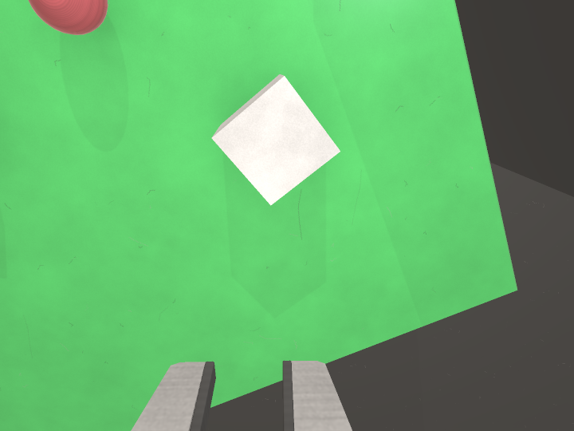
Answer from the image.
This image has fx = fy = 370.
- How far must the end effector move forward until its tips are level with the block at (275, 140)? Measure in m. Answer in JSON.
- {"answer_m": 0.169}
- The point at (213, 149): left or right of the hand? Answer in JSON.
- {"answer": "left"}
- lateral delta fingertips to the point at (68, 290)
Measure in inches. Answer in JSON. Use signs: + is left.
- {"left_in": 7.0}
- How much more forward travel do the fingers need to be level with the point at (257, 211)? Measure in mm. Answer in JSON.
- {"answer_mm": 222}
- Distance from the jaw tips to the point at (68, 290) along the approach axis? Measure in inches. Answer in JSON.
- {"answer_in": 8.3}
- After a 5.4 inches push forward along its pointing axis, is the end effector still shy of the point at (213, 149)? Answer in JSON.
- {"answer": true}
